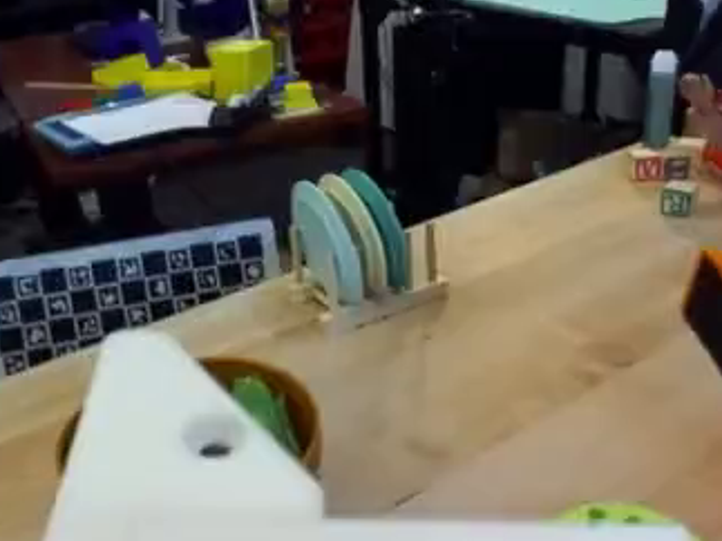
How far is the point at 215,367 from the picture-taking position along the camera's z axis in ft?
1.580

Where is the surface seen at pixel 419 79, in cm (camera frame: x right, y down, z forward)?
(17.7, -58.7, 248.3)

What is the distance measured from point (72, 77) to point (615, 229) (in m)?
1.671

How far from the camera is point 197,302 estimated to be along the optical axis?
5.609 ft

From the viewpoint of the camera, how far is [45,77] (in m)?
2.112

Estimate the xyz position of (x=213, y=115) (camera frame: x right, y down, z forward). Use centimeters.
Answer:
(-29.3, -30.8, 158.6)

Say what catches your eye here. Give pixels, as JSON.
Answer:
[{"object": "bare white holder", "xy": [191, 470]}]

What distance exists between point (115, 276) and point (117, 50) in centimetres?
79.1

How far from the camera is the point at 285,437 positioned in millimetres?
445

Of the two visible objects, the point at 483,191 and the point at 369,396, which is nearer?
the point at 369,396

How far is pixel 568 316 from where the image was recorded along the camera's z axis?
71.0 cm

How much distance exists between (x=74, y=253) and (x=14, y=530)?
119.7 centimetres

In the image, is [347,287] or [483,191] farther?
[483,191]

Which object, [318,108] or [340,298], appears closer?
[340,298]

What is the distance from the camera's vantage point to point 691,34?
1715 millimetres

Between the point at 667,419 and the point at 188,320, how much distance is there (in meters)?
0.399

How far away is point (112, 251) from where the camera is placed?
164.3 centimetres

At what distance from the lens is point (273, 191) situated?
3.423 m
